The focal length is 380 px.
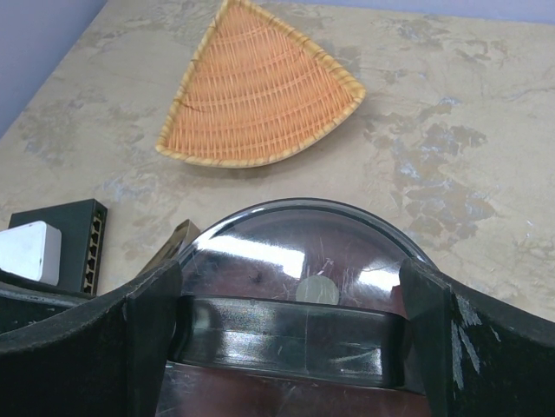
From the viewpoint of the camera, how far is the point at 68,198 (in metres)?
0.471

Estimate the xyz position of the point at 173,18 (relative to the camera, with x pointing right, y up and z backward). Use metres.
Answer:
(-0.167, 0.307, -0.619)

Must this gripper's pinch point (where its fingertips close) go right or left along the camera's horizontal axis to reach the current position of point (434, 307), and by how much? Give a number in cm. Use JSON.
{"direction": "right", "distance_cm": 4.4}

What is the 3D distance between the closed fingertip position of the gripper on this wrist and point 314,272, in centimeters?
2.9

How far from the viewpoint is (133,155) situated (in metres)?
0.485

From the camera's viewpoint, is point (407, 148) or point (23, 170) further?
point (23, 170)

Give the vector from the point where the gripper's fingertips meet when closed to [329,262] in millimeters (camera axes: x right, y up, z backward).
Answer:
(18, 12, -26)

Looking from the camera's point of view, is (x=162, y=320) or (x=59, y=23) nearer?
(x=162, y=320)

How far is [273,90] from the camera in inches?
18.28

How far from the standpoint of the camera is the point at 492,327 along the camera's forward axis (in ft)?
0.266

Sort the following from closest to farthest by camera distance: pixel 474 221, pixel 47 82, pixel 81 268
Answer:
1. pixel 474 221
2. pixel 81 268
3. pixel 47 82

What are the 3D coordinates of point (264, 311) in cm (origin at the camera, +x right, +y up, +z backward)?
(-0.4, -3.3, -12.3)

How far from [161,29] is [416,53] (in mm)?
398

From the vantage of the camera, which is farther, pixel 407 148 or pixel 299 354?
pixel 407 148

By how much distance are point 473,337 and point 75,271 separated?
39.0 cm

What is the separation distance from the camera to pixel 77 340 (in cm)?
8.0

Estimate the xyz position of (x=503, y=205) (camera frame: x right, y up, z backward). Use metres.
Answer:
(0.218, 0.003, -0.351)

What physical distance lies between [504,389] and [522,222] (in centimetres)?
31.9

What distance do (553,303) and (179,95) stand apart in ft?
1.447

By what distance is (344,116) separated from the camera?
1.306 ft

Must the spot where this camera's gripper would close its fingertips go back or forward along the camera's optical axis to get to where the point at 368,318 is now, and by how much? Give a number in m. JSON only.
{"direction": "back", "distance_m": 0.027}

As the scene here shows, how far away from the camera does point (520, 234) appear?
1.096 feet

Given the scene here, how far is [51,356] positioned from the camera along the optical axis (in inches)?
2.81

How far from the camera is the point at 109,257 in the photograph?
0.416m

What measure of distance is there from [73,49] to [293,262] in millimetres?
637

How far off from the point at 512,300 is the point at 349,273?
0.741 feet

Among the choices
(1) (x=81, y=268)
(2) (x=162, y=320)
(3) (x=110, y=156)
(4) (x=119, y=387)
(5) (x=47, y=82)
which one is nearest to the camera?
(4) (x=119, y=387)
